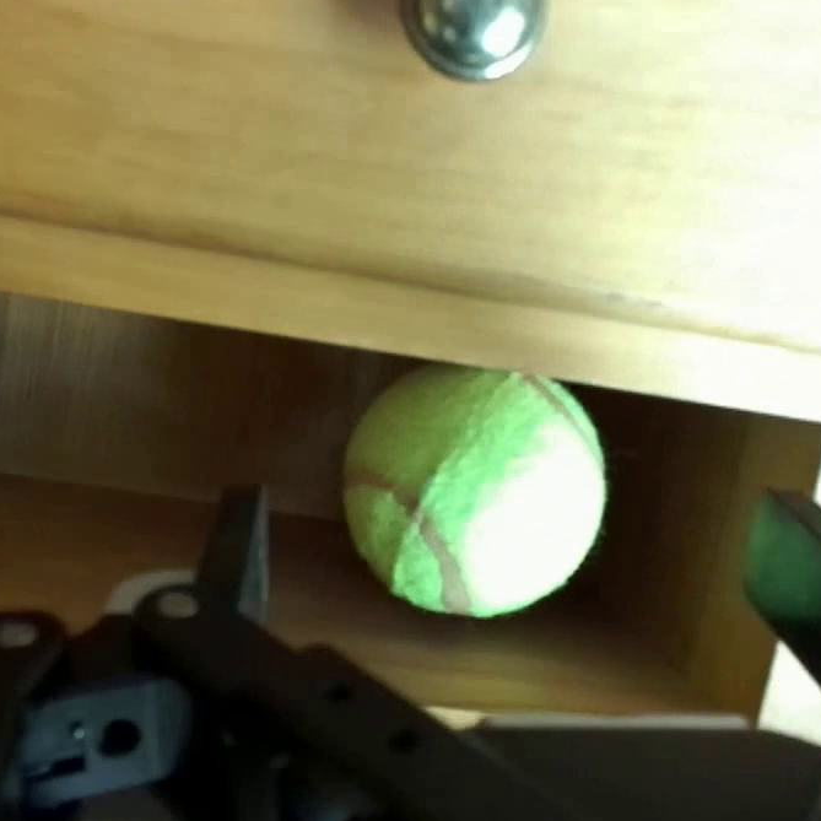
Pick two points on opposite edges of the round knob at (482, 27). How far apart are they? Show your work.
Actual size ≈ 2.0 cm
Edges: (404, 27), (544, 27)
Size in pixels = 544 − 404 = 140 px
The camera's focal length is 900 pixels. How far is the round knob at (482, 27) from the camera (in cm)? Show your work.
Distance = focal length × actual size / size in pixels = 900 × 2.0 / 140 = 12.9 cm
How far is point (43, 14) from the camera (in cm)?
13.3
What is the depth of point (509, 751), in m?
0.089
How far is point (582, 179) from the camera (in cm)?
14.8
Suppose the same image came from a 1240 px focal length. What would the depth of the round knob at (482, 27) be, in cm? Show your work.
Distance = focal length × actual size / size in pixels = 1240 × 2.0 / 140 = 17.7 cm
